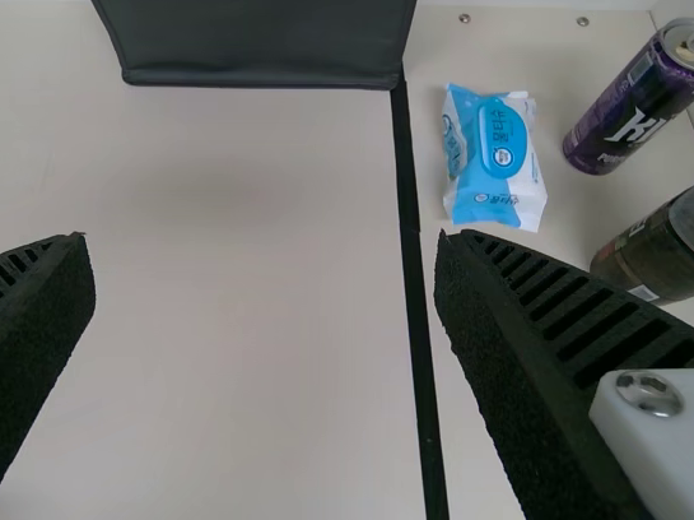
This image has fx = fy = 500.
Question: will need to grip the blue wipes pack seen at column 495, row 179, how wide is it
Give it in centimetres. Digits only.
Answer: 8.0

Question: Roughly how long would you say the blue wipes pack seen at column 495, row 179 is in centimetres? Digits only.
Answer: 11.9

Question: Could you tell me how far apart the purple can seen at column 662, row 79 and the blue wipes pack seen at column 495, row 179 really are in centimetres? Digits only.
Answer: 14.3

